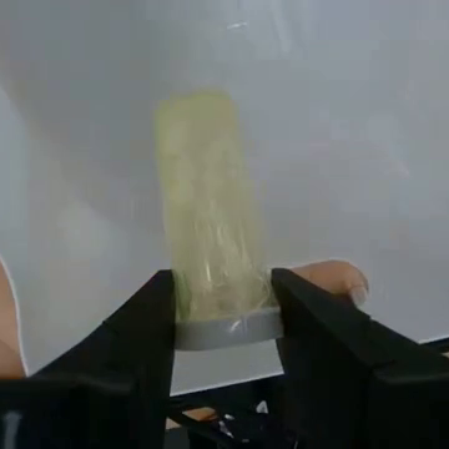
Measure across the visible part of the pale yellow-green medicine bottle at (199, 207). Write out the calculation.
Actual size ≈ 2.4 cm
Edges: (163, 215), (253, 197)
Apparent size = sqrt((253 - 163)^2 + (215 - 197)^2) = 92 px
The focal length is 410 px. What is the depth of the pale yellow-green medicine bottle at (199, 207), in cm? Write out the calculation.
Distance from the camera = focal length * actual size / apparent size = 410 * 2.4 / 92 = 10.7 cm
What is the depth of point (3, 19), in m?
0.114
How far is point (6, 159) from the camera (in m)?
0.147
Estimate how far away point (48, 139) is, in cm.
14.3
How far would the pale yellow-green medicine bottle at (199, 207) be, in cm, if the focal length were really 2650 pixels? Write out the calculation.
Distance from the camera = focal length * actual size / apparent size = 2650 * 2.4 / 92 = 69.1 cm
